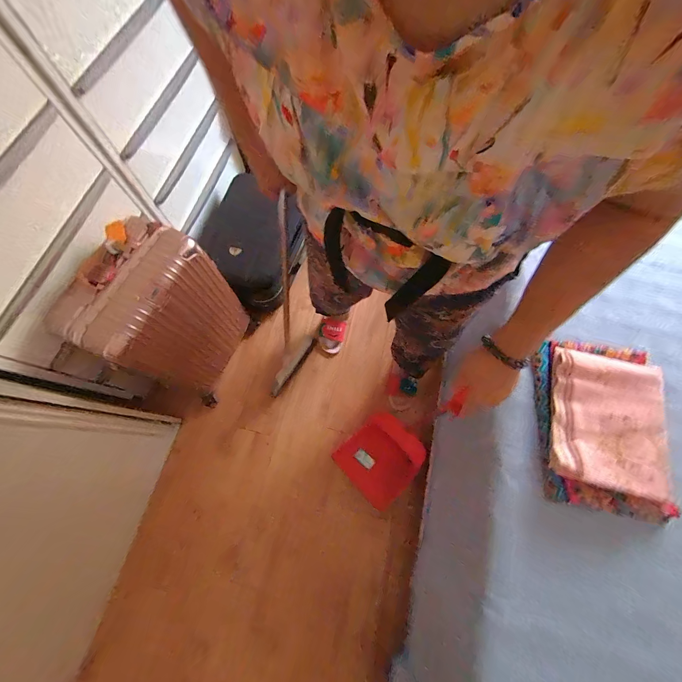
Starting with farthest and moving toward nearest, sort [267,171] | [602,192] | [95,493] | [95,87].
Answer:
[95,493] → [95,87] → [267,171] → [602,192]

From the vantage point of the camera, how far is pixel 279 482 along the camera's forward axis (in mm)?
1143

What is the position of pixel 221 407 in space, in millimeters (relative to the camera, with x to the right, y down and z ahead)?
(-489, 270, 1243)

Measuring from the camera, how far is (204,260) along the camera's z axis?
2.905ft

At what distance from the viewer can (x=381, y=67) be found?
0.583 ft

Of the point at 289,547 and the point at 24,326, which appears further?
the point at 289,547

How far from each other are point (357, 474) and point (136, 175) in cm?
124.8

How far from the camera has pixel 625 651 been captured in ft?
1.871

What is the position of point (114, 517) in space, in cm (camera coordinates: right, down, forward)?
(-80.5, 62.7, 108.2)

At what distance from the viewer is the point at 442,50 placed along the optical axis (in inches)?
6.28

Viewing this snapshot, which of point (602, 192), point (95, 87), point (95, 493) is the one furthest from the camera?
point (95, 493)

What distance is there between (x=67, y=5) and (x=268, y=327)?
0.983 metres

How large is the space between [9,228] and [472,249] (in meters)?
0.953

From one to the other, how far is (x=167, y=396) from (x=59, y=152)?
2.872 ft

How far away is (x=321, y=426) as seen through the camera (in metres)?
1.233

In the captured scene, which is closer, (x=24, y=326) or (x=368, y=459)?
(x=24, y=326)

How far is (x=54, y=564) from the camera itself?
91.2 centimetres

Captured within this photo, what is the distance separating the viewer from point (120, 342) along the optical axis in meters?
0.729

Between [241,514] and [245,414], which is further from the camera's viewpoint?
[245,414]

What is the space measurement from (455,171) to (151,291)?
78.2cm

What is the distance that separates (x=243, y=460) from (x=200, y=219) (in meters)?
0.985

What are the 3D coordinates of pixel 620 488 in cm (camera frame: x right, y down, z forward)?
(56.6, 29.8, 61.5)

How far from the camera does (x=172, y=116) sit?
0.991 m
